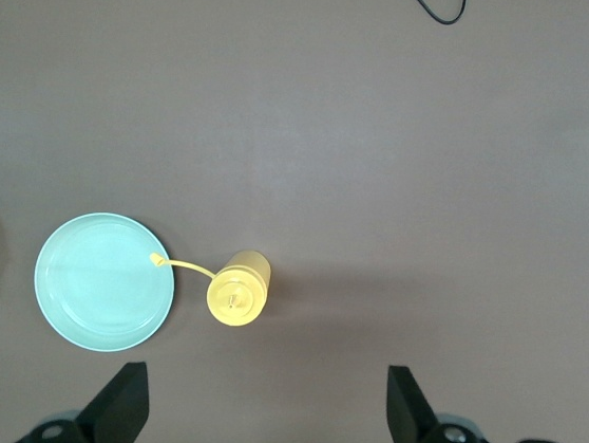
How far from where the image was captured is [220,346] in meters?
0.603

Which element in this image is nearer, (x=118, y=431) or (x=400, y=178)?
(x=118, y=431)

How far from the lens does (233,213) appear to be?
593 millimetres

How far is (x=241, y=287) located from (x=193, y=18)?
1.308 feet

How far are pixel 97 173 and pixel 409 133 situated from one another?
1.487 feet

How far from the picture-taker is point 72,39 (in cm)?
58.5

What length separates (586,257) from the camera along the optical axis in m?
0.589

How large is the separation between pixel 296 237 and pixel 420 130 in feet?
0.771

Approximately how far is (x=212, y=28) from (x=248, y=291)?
38.6 cm

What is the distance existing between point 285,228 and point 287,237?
1.3 cm

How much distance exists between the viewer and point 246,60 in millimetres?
583

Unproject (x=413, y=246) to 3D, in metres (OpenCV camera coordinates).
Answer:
(0.172, 0.037, 0.591)

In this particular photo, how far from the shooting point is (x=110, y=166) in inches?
23.33

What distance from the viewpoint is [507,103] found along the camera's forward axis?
58.0cm

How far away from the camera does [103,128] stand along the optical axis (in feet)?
1.937

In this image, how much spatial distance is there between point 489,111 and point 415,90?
11.1 cm

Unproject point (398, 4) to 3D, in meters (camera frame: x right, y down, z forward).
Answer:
(0.147, -0.306, 0.576)

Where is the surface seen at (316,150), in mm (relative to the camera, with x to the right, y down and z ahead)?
(31, -101, 587)

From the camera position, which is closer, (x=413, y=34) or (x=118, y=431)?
(x=118, y=431)

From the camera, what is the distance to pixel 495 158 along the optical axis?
0.584 meters
